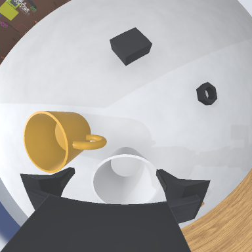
1. Compute the depth of the cup @ column 125, row 178 in camera coordinates. A rough figure will do.
193 millimetres
2. What is the direct line distance between the nut @ column 210, row 92 and the mug @ column 52, row 140? A rough figure will do.
321 millimetres
3. From the camera's point of view, is the mug @ column 52, row 140 more than 86 millimetres away? Yes or no?
yes
4. How far back from the lens is the block @ column 130, row 46? A rough figure will do.
151 millimetres
